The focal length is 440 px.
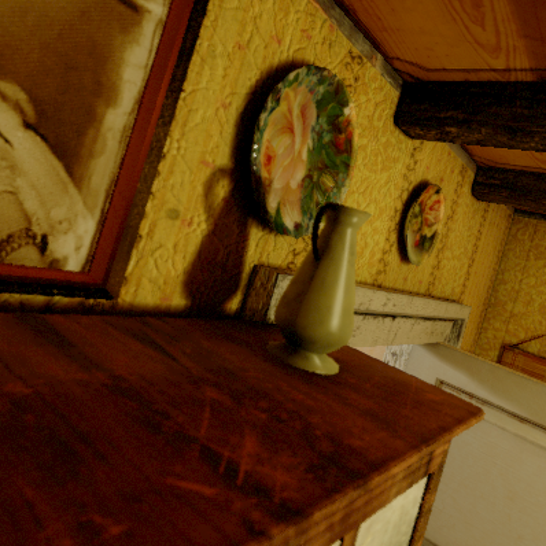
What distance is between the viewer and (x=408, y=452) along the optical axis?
1.71ft

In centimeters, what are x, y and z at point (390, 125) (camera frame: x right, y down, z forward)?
(35, -44, 124)

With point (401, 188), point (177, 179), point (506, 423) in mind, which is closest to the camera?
point (177, 179)

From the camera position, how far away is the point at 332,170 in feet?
3.45

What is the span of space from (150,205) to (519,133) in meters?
0.91

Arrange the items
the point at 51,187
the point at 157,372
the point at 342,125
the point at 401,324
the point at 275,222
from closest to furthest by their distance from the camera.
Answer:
the point at 157,372
the point at 51,187
the point at 275,222
the point at 342,125
the point at 401,324

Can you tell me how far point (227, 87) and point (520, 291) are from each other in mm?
2369

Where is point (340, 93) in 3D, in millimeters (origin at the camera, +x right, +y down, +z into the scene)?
(156, -412, 959)

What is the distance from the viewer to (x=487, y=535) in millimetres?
1802

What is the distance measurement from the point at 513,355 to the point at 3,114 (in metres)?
2.69

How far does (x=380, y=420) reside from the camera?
59 centimetres

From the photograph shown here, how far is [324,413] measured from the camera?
0.56m

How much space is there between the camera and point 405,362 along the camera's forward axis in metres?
2.08

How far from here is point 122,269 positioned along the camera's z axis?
2.40ft

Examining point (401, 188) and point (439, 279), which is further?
point (439, 279)

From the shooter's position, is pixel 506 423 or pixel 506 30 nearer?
pixel 506 30

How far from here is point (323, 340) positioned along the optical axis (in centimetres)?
70

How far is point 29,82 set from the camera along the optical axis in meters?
0.54

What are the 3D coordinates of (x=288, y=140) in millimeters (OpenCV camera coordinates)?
(35, -288, 918)

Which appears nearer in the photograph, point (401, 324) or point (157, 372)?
point (157, 372)

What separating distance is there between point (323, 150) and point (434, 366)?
132cm

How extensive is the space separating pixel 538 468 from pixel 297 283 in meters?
1.53

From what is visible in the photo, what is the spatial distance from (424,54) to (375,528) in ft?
3.29
